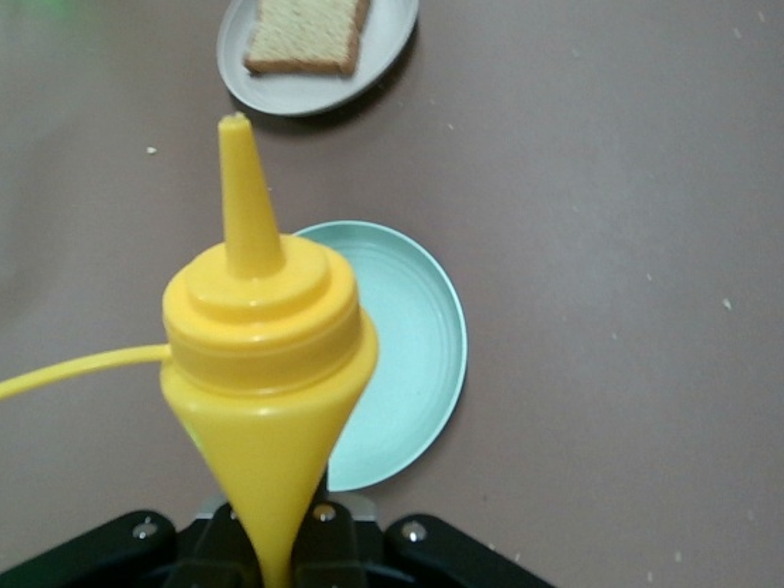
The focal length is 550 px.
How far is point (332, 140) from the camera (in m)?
0.488
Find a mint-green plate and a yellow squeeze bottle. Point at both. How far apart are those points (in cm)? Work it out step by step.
Mint-green plate: at (408, 296), depth: about 40.8 cm
Yellow squeeze bottle: at (267, 371), depth: about 9.1 cm
Offset in the image plane: about 6.6 cm
Depth offset = 40.8 - 9.1 = 31.7 cm
Straight-line distance = sqrt(offset in the image plane^2 + depth offset^2) = sqrt(6.6^2 + 31.7^2) = 32.4 cm
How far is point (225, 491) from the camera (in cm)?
10.4
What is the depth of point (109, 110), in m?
0.609
